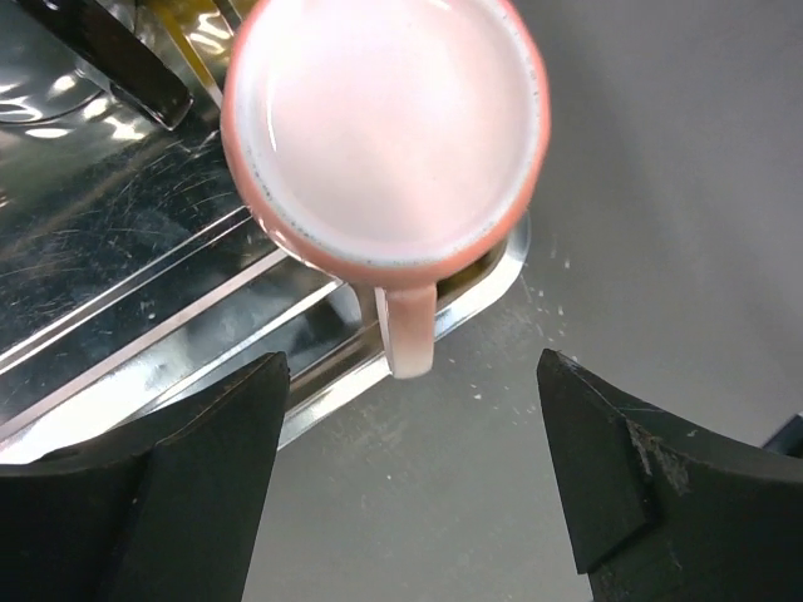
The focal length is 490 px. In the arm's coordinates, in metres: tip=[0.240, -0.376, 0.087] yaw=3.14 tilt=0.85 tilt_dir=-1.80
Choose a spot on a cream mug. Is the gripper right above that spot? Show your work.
Cream mug: at (385, 122)
Where the gripper would land: (403, 359)
Gap right in the image ≈ -0.013 m
Gap up in the image ≈ 0.063 m
Image right, in the arm's axes = (cos(yaw), sin(yaw)) = (cos(3.14), sin(3.14)) = (-1.000, 0.002)
Image up, in the arm's axes = (-sin(yaw), cos(yaw)) = (-0.002, -1.000)
Move = gap right × image right + gap up × image up = -0.013 × (-1.000, 0.002) + 0.063 × (-0.002, -1.000) = (0.013, -0.063) m
New position = tip + move = (0.240, -0.376) + (0.013, -0.063) = (0.253, -0.439) m
Distance to move = √(0.013² + (-0.063)²) = 0.064 m
Lined up (within 0.02 m)? 0.064 ≥ 0.02, so no
